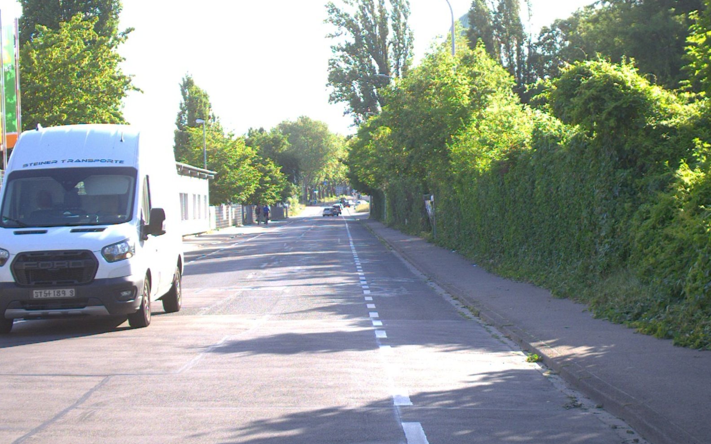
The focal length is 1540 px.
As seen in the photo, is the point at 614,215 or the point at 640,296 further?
the point at 614,215

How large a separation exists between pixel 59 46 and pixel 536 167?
21.0 meters

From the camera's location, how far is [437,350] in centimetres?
1677

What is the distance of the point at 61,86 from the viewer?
47.8 metres

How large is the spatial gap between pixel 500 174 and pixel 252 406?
2634 centimetres

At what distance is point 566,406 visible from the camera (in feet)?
40.2

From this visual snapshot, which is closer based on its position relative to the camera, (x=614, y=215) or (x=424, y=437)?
(x=424, y=437)

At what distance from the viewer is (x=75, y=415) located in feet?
39.0

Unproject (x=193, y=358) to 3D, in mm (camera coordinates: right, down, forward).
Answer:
(-1697, 1426, 16141)

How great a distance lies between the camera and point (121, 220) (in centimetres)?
2159

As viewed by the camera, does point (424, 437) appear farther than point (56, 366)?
No

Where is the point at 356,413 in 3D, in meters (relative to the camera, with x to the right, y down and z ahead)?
(0.01, 1.46, 11.77)

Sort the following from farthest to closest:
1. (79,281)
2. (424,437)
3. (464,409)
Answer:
(79,281)
(464,409)
(424,437)

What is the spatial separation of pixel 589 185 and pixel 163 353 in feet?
34.3

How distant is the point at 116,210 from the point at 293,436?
37.5ft

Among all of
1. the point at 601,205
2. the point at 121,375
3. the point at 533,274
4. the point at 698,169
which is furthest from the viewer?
the point at 533,274

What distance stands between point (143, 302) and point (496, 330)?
456cm

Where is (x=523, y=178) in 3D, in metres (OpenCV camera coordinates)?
(3.60, -0.92, 33.09)

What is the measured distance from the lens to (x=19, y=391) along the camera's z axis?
44.1 ft

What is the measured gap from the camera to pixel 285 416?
38.0 ft

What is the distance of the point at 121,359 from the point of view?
16106mm

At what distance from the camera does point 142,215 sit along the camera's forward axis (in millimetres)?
21432

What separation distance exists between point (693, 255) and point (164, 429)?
10004 mm
